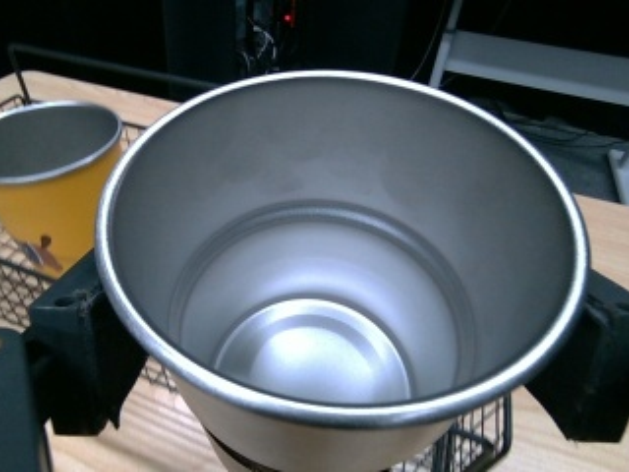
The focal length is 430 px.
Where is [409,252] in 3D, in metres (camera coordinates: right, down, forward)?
(0.024, 0.004, 0.110)

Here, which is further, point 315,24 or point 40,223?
point 315,24

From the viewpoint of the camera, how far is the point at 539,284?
0.249 feet

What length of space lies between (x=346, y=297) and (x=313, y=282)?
0.42 inches

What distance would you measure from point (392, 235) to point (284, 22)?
199.3 cm

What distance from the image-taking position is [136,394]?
234mm

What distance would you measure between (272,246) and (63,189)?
142 mm

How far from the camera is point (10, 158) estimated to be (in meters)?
0.240

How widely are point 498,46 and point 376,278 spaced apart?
1.785 metres

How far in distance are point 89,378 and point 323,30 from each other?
189.0cm

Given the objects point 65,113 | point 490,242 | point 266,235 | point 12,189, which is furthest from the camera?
point 65,113

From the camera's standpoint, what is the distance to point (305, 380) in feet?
0.362

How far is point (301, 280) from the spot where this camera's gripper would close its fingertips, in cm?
1.2

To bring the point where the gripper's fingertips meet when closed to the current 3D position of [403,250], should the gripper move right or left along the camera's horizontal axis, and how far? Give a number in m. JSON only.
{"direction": "right", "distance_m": 0.023}

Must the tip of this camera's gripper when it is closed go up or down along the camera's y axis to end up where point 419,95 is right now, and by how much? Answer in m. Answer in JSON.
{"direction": "up", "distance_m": 0.039}

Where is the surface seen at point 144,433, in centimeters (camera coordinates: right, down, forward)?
(-9.1, 10.5, 21.9)

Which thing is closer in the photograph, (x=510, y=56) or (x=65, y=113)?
(x=65, y=113)

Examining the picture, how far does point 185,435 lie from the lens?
221 millimetres

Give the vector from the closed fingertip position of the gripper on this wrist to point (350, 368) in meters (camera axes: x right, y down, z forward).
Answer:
(0.009, 0.026, 0.001)

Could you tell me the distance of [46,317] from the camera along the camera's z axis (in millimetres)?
62

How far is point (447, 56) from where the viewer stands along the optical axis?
1653 mm

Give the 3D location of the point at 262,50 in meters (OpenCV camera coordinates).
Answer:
(-0.222, -0.784, 1.785)

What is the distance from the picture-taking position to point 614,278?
13.20 inches

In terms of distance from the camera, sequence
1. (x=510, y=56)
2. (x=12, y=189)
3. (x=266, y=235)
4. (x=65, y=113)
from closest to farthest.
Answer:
1. (x=266, y=235)
2. (x=12, y=189)
3. (x=65, y=113)
4. (x=510, y=56)

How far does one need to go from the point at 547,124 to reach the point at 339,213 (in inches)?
83.16

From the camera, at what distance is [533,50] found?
5.215ft

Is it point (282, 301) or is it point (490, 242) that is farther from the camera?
point (282, 301)
